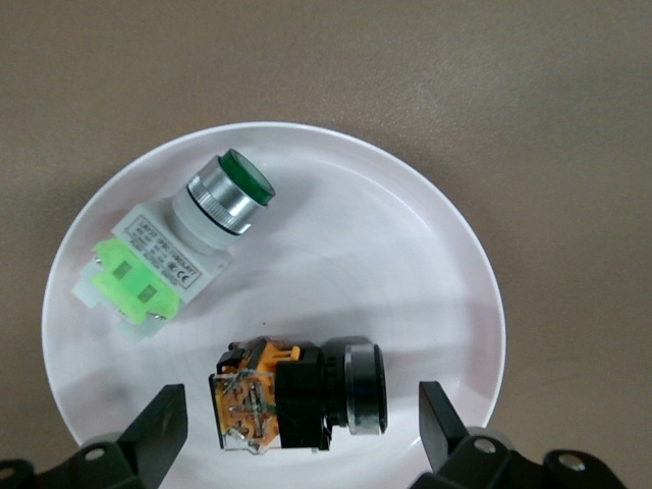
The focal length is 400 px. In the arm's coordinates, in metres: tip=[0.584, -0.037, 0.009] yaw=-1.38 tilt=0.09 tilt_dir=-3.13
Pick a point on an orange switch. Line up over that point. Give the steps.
Orange switch: pixel (296, 398)
Spot straight below the gripper: (302, 389)
Gap right in the image ~ 0.000 m
Gap up in the image ~ 0.004 m
Image right, in the arm's axes = (cos(yaw), sin(yaw)) = (cos(-1.38), sin(-1.38)) = (0.190, -0.982)
Image up, in the arm's axes = (-sin(yaw), cos(yaw)) = (0.982, 0.190)
Move = gap right * image right + gap up * image up = 0.000 * (0.190, -0.982) + 0.004 * (0.982, 0.190) = (0.004, 0.001) m
Target = tip + move = (0.584, -0.037) + (0.004, 0.001) = (0.588, -0.036) m
Distance to move = sqrt(0.004**2 + 0.001**2) = 0.004 m
Lined up before moving (within 0.02 m)? 0.004 < 0.02, so yes
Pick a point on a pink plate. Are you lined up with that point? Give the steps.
Pink plate: pixel (408, 256)
Spot straight below the gripper: (302, 389)
Gap right in the image ~ 0.045 m
Gap up in the image ~ 0.053 m
Image right, in the arm's axes = (cos(yaw), sin(yaw)) = (cos(-1.38), sin(-1.38)) = (0.190, -0.982)
Image up, in the arm's axes = (-sin(yaw), cos(yaw)) = (0.982, 0.190)
Move = gap right * image right + gap up * image up = 0.045 * (0.190, -0.982) + 0.053 * (0.982, 0.190) = (0.061, -0.034) m
Target = tip + move = (0.584, -0.037) + (0.061, -0.034) = (0.645, -0.071) m
Distance to move = sqrt(0.061**2 + (-0.034)**2) = 0.070 m
Lined up (within 0.02 m)? 0.070 >= 0.02, so no
